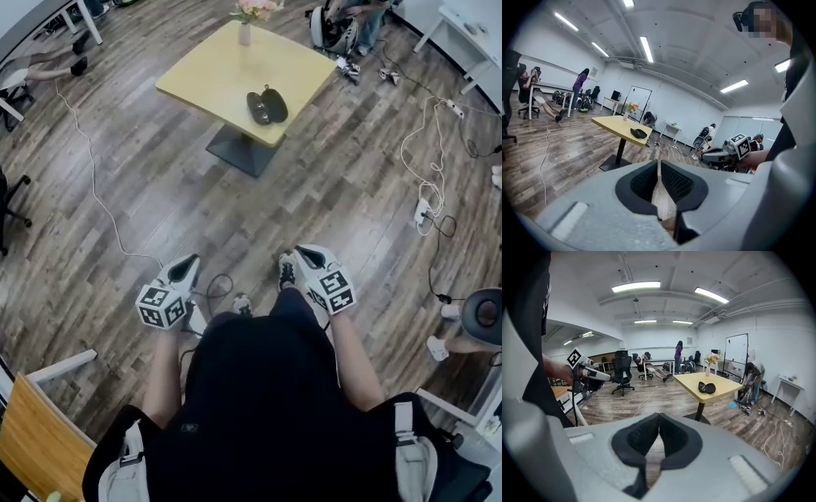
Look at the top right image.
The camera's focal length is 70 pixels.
Input: Under 0.3 m from the camera, the case at 637,133?
Options: No | Yes
Output: No
Input: How do the surface at 593,98 and the surface at 590,111 compare, which is closer to the camera?
Options: the surface at 590,111 | the surface at 593,98
Output: the surface at 590,111
Input: Say whether the surface at 705,162 sits closer to the lens than the surface at 613,101 does.
Options: No | Yes
Output: Yes
Input: What is the distance between the case at 637,133 and the surface at 593,98, measured point to point?
Options: 16.96 m | 5.98 m | 10.07 m
Output: 5.98 m
Input: Of the surface at 602,151 and the surface at 689,71, is the latter farther from the camera?
Options: Yes | No
Output: Yes
Input: I want to know how far the surface at 661,84 is from the camera.
Options: 2.36 m | 3.84 m
Output: 3.84 m
